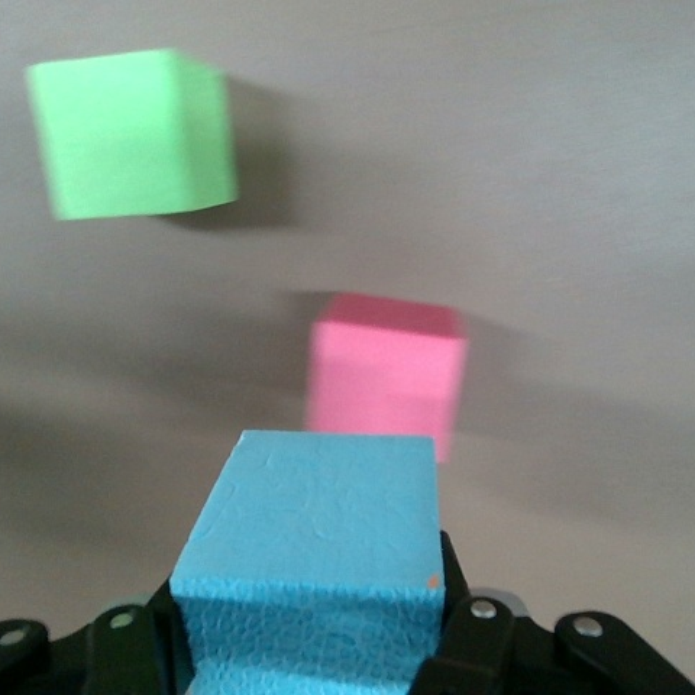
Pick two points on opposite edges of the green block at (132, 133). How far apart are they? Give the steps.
True size ≈ 5.9 cm
Edge pixels: (123, 52), (142, 215)
Size in the image = √((142 - 123)² + (215 - 52)²) = 164 px
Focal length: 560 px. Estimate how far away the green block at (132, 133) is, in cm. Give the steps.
Depth = focal length · true size / size in the image = 560 · 5.9 / 164 = 20.1 cm
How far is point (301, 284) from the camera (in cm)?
29.4
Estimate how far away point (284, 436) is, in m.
0.17
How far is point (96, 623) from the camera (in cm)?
11.1
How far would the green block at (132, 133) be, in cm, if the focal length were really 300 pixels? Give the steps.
Depth = focal length · true size / size in the image = 300 · 5.9 / 164 = 10.8 cm
